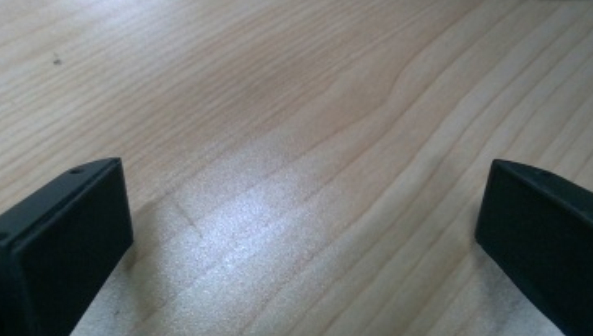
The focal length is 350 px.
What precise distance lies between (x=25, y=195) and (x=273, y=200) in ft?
0.242

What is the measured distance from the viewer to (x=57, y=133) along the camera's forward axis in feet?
0.358

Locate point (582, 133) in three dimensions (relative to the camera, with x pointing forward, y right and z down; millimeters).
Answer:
(122, 96, -11)

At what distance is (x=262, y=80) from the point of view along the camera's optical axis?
4.85 inches

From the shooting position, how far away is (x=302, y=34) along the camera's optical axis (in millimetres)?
133

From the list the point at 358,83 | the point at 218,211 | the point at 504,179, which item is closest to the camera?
the point at 504,179

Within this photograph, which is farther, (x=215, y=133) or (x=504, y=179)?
(x=215, y=133)

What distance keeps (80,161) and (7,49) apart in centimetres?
5.8

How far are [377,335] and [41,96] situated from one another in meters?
0.129

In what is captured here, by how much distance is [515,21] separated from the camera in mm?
143

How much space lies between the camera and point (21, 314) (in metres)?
0.053

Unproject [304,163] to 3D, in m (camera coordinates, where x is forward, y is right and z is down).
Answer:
(0.111, 0.002, -0.001)

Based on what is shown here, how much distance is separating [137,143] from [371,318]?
86 millimetres

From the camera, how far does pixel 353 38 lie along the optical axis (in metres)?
0.134

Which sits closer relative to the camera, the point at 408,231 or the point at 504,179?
the point at 504,179

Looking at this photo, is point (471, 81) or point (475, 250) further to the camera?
point (471, 81)

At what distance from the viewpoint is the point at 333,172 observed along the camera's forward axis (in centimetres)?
11.0

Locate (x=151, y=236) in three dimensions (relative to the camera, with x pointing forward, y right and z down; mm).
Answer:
(98, -41, 19)

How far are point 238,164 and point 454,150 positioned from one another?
7.0 cm

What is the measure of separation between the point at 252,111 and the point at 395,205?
0.055 meters

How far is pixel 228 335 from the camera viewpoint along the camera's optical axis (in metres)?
0.089

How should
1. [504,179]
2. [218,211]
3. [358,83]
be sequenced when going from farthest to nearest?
1. [358,83]
2. [218,211]
3. [504,179]

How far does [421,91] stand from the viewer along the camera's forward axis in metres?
0.125
